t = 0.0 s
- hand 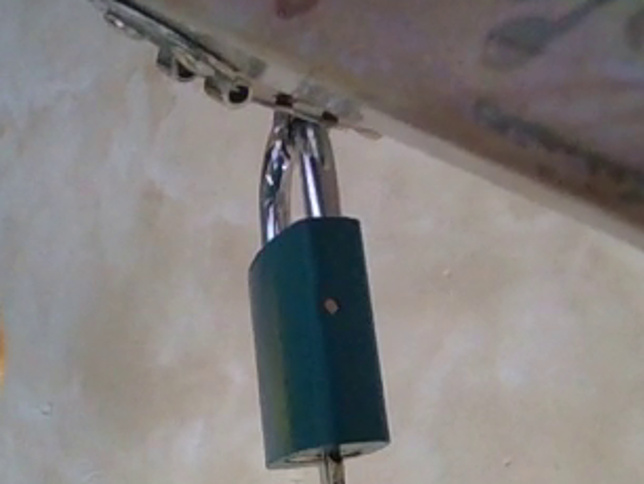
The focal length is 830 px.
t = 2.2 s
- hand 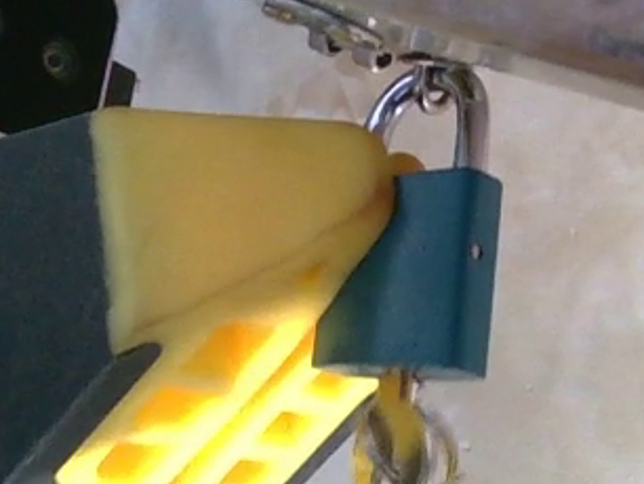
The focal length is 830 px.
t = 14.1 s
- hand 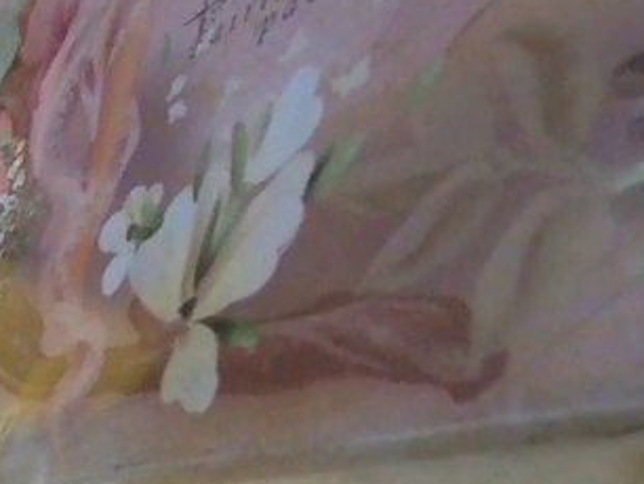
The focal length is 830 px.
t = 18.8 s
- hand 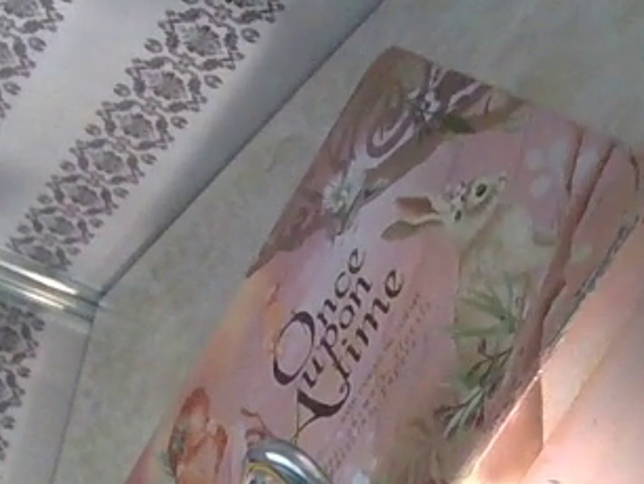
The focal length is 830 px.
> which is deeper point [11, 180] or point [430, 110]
point [11, 180]
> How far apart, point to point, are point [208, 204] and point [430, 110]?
~45.6 cm
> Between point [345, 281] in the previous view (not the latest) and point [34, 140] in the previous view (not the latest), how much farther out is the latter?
~5.8 cm
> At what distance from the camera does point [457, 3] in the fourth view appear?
~48.5 cm
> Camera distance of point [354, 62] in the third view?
~7.1 cm
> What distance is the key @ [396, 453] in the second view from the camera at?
~9.9 cm
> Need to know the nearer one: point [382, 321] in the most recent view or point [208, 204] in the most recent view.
point [382, 321] in the most recent view
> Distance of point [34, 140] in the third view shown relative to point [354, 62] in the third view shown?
~6.4 cm
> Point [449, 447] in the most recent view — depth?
~20.2 cm
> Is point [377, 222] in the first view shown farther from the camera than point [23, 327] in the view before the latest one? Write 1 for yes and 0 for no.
1
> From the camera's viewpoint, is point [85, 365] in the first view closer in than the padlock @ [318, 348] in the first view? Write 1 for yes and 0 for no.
0
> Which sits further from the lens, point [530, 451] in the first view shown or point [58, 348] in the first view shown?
point [58, 348] in the first view shown
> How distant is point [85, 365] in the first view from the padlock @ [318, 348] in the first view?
~16.2 cm
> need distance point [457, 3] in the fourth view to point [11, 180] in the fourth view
~51.3 cm
